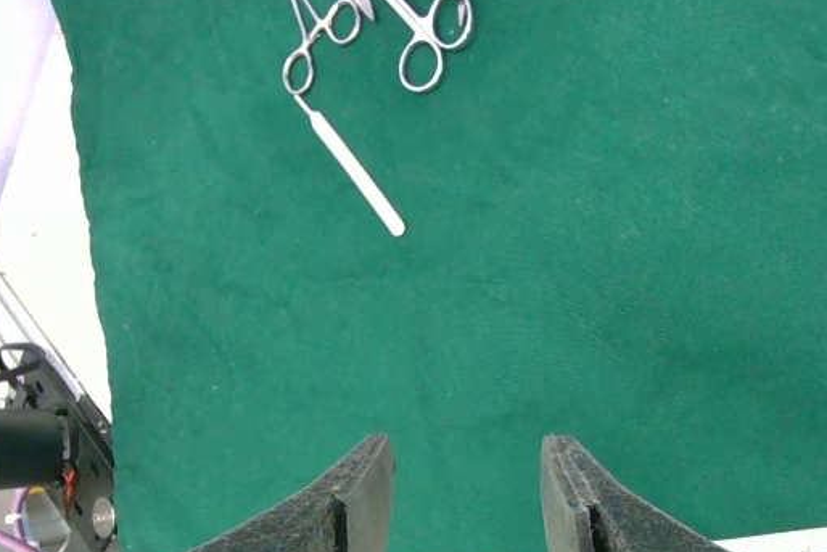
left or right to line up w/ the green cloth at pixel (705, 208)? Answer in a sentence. Relative to the gripper, the green cloth is on the right.
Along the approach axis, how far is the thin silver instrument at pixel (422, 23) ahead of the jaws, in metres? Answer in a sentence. To be level with the thin silver instrument at pixel (422, 23), the gripper must still advance 0.274 m.
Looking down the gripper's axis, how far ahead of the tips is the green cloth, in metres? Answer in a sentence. Looking down the gripper's axis, the fingertips are behind the green cloth by 0.132 m.
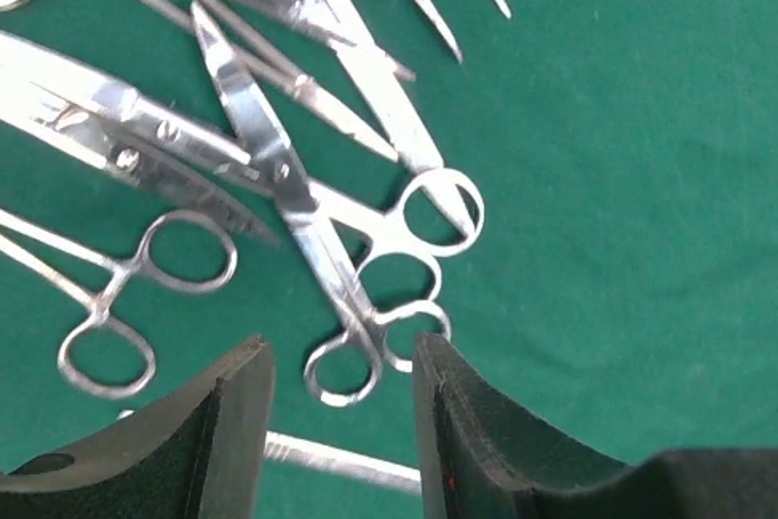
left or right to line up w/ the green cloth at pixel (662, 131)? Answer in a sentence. Relative to the gripper, the green cloth is on the right.
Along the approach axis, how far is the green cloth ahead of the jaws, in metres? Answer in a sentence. To be level with the green cloth, the gripper must still advance 0.091 m.
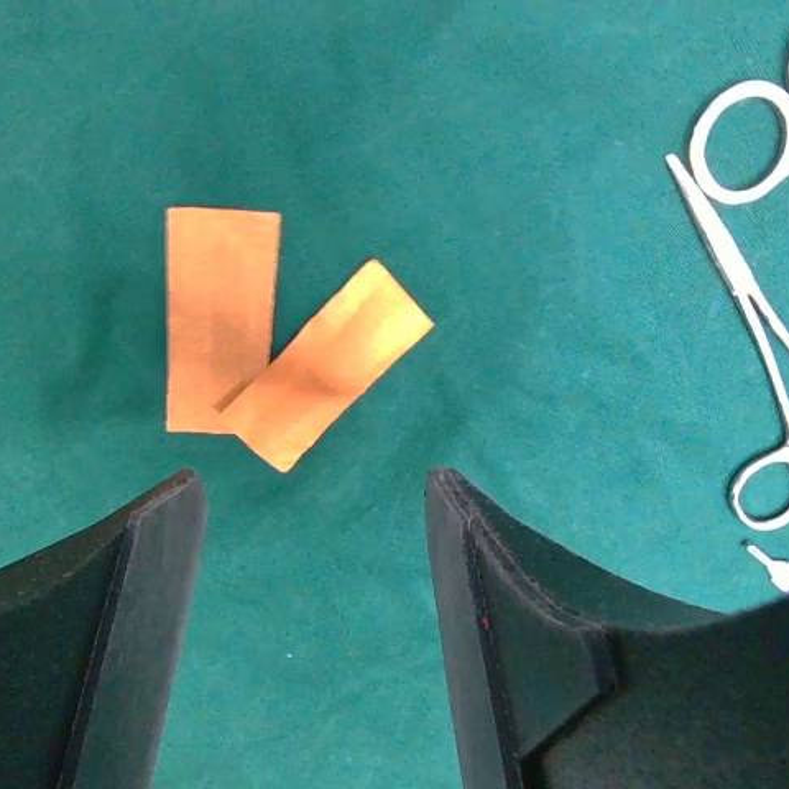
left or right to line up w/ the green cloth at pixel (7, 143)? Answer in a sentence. Relative to the gripper, the green cloth is on the left.
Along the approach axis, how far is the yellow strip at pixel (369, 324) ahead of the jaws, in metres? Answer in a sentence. To be level with the yellow strip at pixel (369, 324), the gripper must still advance 0.036 m.
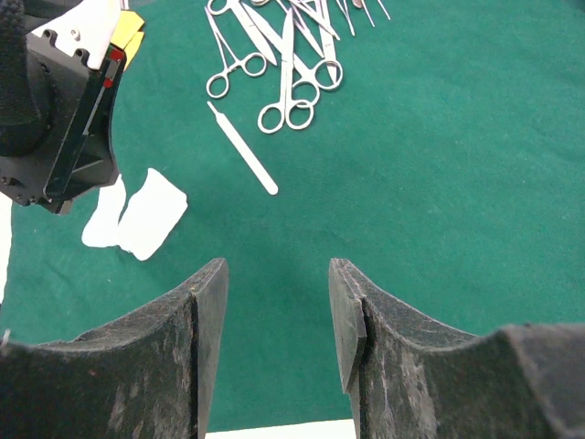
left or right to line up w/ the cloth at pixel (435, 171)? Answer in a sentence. Relative to the gripper, the cloth is on the right.
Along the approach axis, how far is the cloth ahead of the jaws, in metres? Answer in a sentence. To be level with the cloth, the gripper must still advance 0.120 m.
